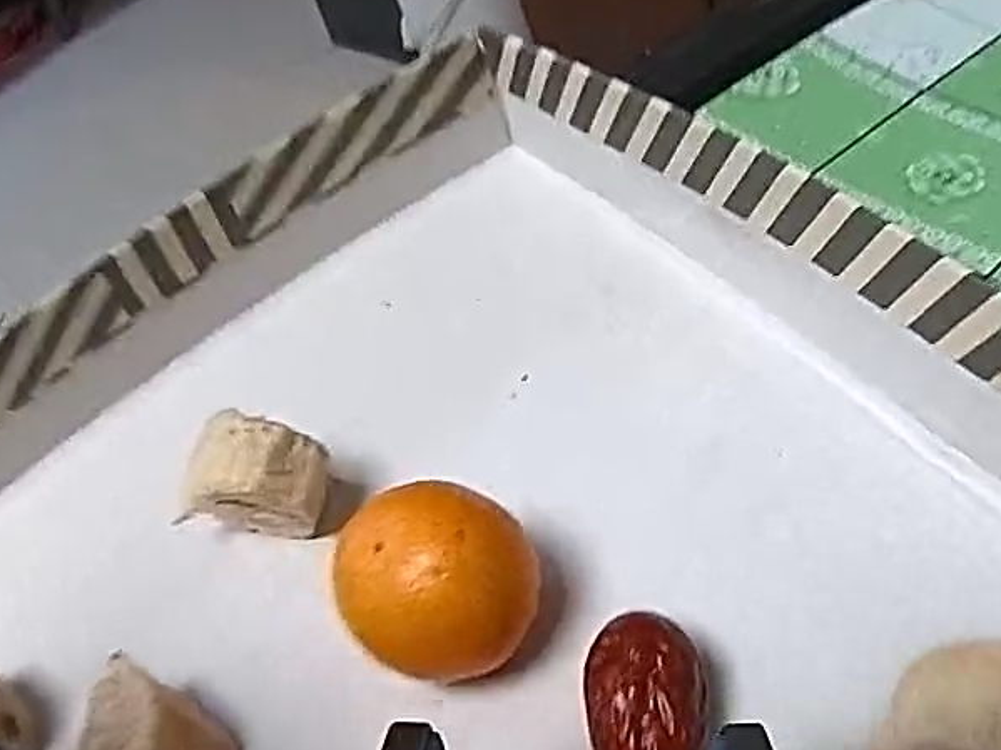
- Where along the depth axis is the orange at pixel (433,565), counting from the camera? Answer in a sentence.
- The photo places the orange at pixel (433,565) at a depth of 15.8 centimetres.
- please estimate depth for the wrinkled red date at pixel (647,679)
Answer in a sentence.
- The wrinkled red date at pixel (647,679) is at a depth of 15.4 centimetres.
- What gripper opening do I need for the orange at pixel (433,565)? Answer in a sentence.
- The width across the orange at pixel (433,565) works out to 3.3 centimetres.
